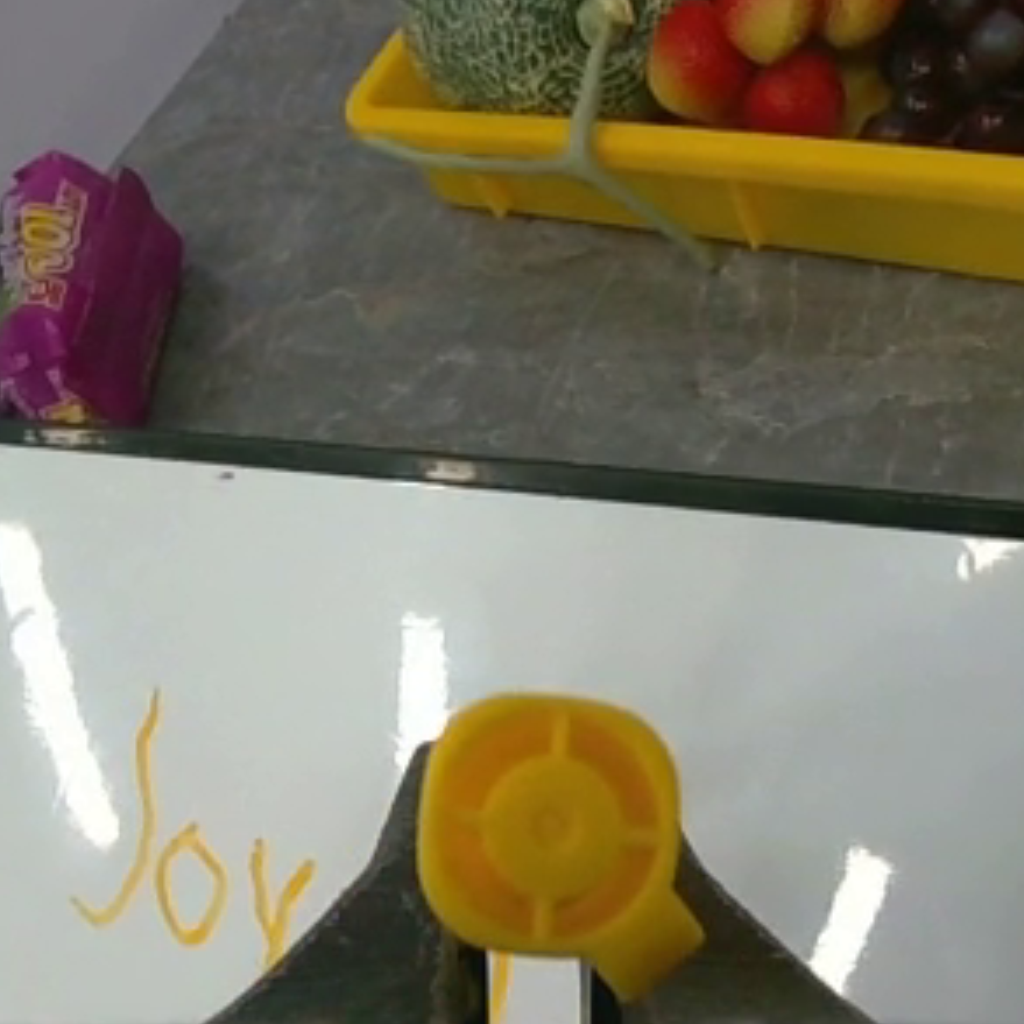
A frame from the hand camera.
How far should the jaws open to grab the yellow cap? In inches, please.

0.6in

From where this photo was taken, how far away is the yellow cap? In inches, please.

3.1in

